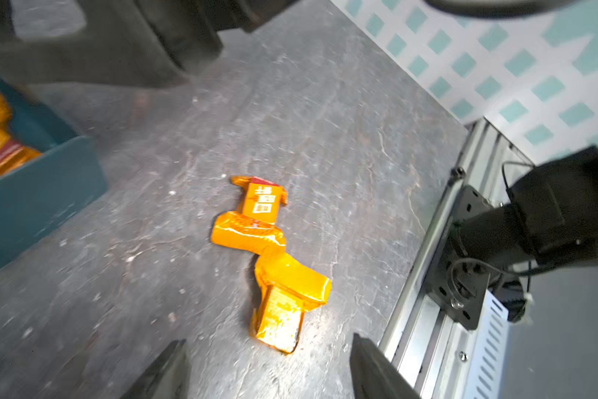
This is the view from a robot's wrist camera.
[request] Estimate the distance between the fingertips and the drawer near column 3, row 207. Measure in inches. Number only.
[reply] 6.8
